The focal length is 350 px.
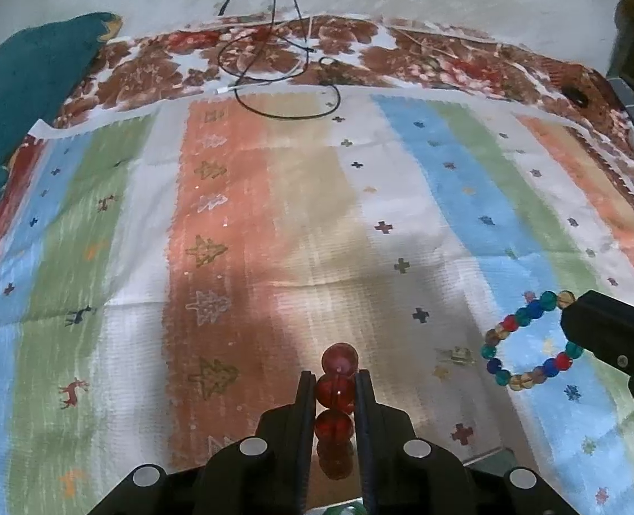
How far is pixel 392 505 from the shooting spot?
0.06 m

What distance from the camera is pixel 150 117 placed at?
20.15 inches

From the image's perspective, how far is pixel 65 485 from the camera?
7.03 inches

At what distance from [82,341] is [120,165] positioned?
27.3cm

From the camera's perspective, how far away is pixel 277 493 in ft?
0.20

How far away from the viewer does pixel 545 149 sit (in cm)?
56.3

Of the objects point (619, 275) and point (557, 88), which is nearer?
point (619, 275)

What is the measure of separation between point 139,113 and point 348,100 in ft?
1.22

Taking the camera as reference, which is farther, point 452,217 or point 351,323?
point 452,217

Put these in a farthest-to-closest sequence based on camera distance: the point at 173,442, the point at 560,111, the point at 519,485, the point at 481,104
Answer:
the point at 560,111 > the point at 481,104 > the point at 173,442 > the point at 519,485

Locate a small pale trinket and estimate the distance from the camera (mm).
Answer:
(461, 356), 283 mm

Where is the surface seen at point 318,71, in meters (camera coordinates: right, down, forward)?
(-0.001, -0.384, 0.641)

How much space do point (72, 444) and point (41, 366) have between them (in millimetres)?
89

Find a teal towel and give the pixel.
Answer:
[7, 107]

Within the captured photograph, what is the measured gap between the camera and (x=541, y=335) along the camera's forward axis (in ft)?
0.98

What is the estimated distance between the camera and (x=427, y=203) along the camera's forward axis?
40.7 centimetres

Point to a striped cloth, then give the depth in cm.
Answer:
[272,242], 35.3 cm

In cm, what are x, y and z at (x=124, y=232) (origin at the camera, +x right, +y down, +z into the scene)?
(-21.8, -3.3, 35.0)

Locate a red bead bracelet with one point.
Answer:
[338, 395]

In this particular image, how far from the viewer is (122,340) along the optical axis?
268 mm

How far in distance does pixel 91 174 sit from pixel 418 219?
45.3 cm
